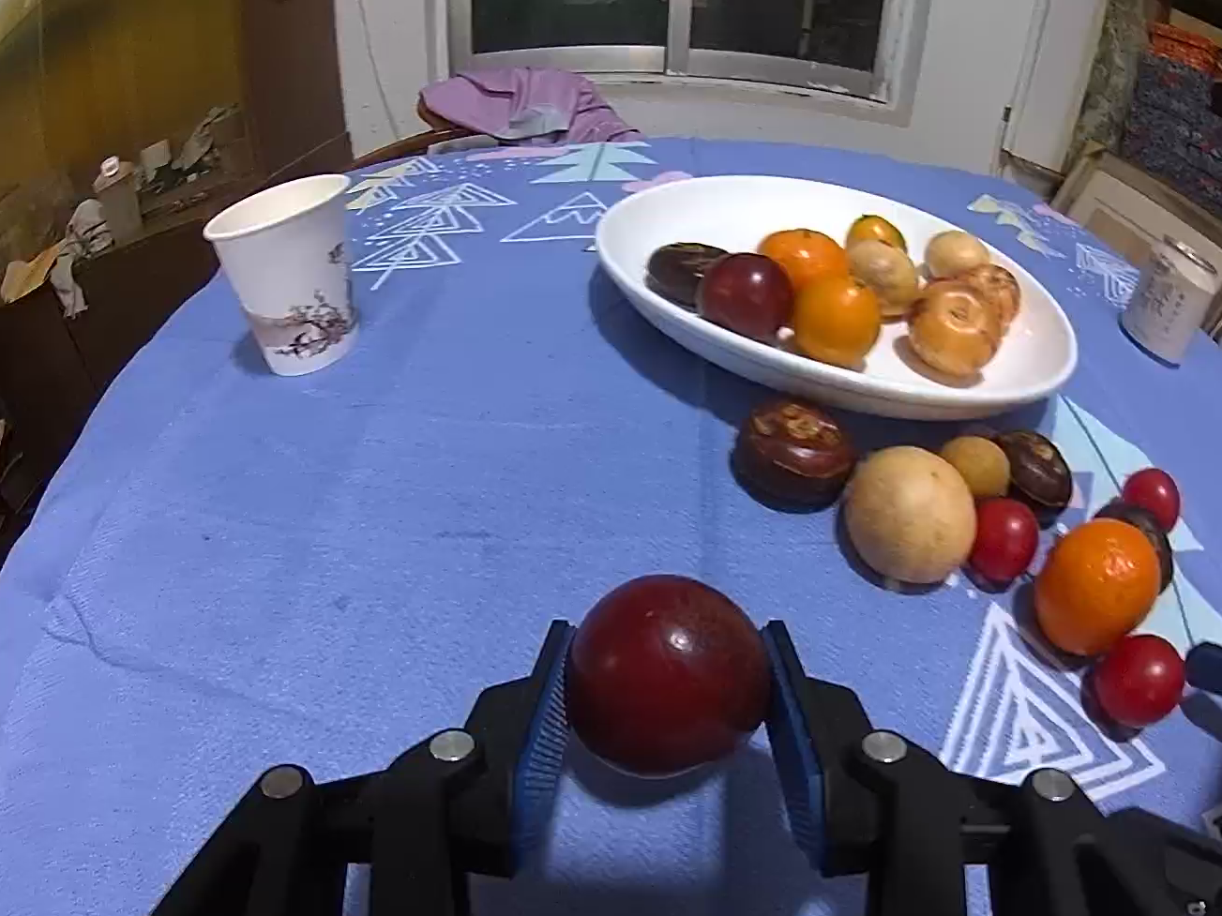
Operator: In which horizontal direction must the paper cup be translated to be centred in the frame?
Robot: Right.
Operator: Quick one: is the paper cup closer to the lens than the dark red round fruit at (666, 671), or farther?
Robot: Farther.
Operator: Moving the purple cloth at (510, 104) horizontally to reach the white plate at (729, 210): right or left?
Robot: Right.
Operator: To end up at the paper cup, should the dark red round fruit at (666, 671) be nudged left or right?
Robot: Left.
